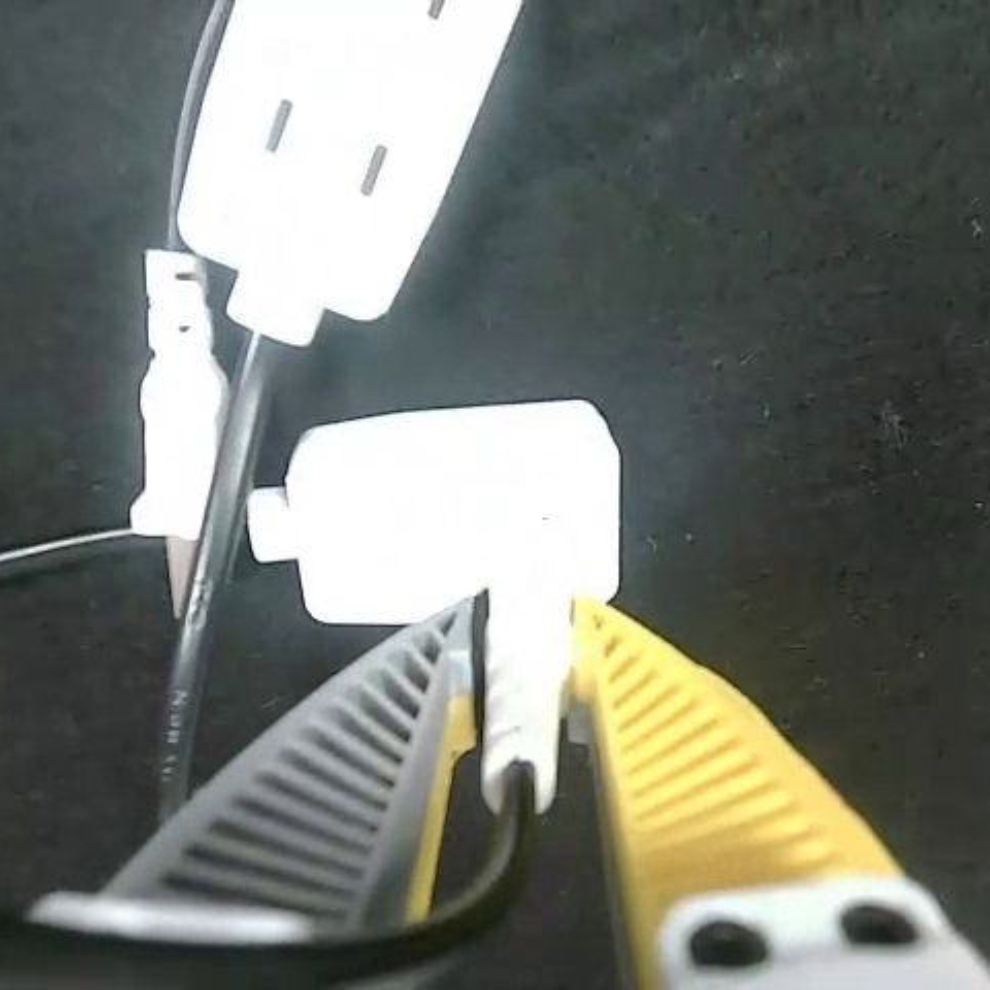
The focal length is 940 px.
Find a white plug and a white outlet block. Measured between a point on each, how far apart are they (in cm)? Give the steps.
White plug: at (520, 691), depth ~ 11.5 cm
White outlet block: at (454, 506), depth ~ 13.8 cm
Offset across the image ~ 2.5 cm
Depth offset = 13.8 - 11.5 = 2.3 cm
Total distance = sqrt(offset across the image**2 + depth offset**2) = sqrt(2.5**2 + 2.3**2) = 3.4 cm
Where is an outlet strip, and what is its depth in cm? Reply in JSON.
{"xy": [337, 122], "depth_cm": 11.2}
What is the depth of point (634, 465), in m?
0.16
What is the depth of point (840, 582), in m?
0.18
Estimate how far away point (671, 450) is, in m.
0.16
